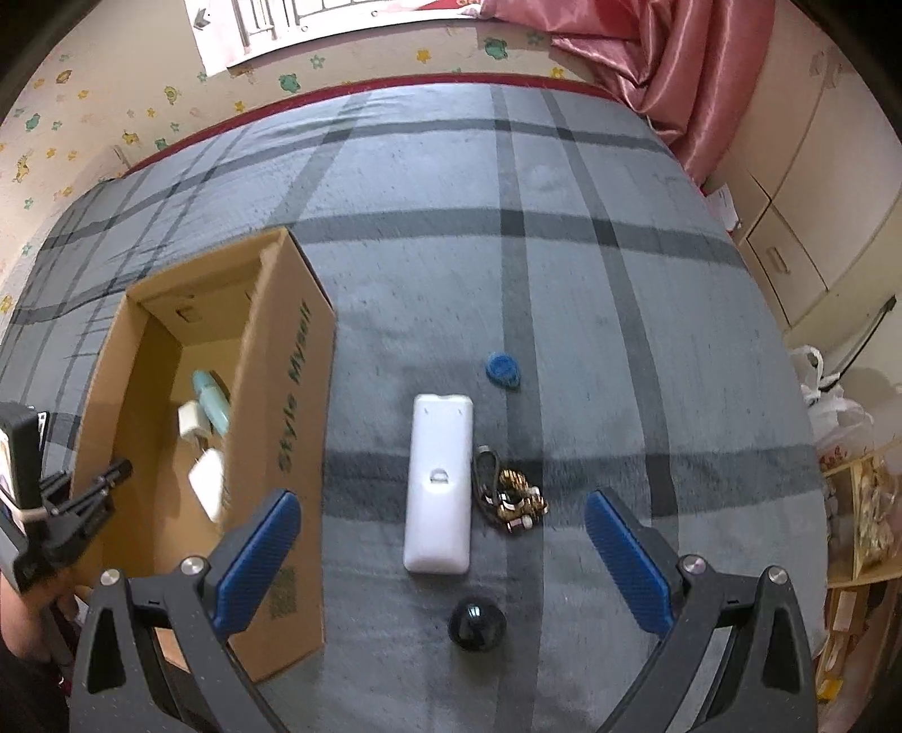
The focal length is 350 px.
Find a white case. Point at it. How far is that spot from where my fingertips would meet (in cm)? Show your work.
Where the fingertips would meet: at (448, 487), depth ~ 12.9 cm
White case: at (437, 530), depth ~ 22.4 cm
Ahead = object depth - fingertip depth = 22.4 - 12.9 = 9.5 cm
Right of the fingertips ~ -0.7 cm
Down from the fingertips ~ 5.9 cm
Distance = sqrt(ahead**2 + right**2 + down**2) = sqrt(9.5**2 + (-0.7)**2 + 5.9**2) = 11.2 cm
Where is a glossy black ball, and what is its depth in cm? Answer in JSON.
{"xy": [477, 625], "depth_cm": 17.9}
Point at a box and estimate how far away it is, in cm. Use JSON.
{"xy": [270, 329], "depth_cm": 19.5}
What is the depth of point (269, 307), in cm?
19.3
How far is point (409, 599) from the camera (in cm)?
21.5
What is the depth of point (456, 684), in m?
0.182
